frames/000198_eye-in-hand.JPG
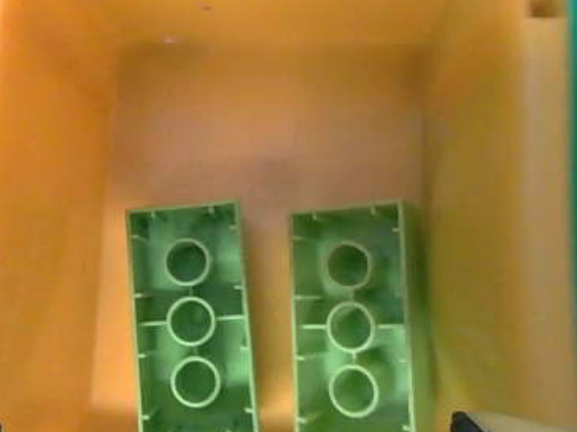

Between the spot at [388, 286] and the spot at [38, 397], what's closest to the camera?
The spot at [38, 397].

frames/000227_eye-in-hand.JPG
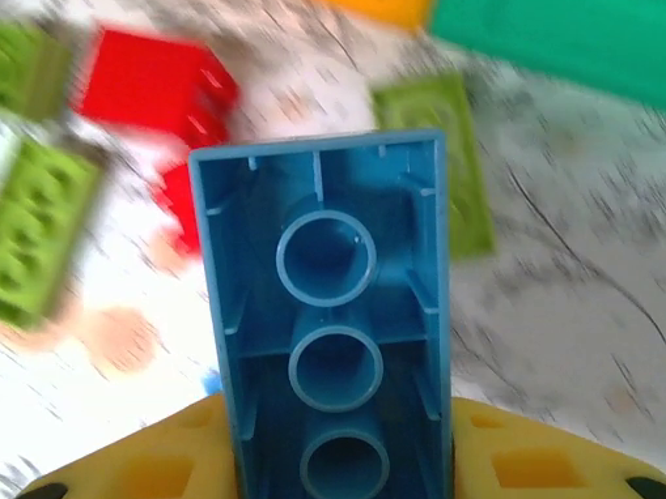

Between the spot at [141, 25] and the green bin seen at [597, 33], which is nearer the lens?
The green bin seen at [597, 33].

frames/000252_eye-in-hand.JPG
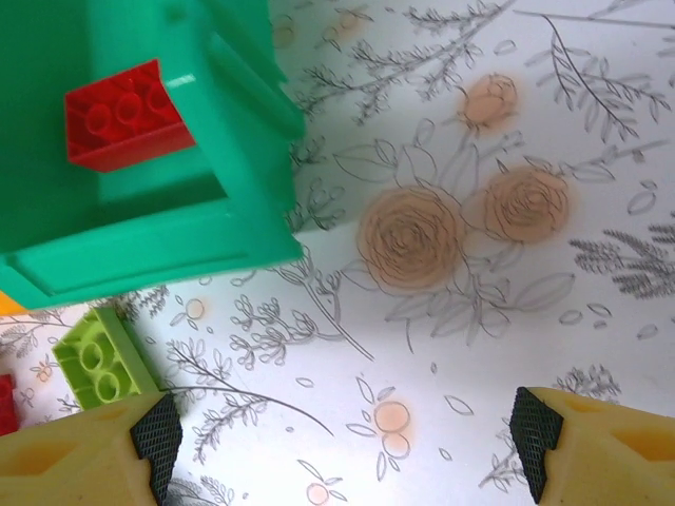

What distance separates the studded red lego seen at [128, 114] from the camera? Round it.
About 0.17 m.

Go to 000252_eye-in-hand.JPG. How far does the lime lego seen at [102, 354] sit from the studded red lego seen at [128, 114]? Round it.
About 0.10 m.

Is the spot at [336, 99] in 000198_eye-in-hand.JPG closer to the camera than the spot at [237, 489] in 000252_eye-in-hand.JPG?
Nope.

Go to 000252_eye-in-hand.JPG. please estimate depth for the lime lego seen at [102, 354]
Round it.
About 0.18 m.

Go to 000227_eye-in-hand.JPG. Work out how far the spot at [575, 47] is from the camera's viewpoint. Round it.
About 0.14 m.

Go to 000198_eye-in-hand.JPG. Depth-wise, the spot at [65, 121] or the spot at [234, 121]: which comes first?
The spot at [65, 121].

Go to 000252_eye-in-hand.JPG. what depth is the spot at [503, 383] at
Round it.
About 0.14 m.

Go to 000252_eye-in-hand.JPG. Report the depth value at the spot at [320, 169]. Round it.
About 0.17 m.

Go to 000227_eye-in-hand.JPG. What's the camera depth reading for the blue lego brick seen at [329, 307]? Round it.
About 0.08 m.

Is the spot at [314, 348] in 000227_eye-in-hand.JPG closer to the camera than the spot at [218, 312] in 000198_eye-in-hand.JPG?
Yep.

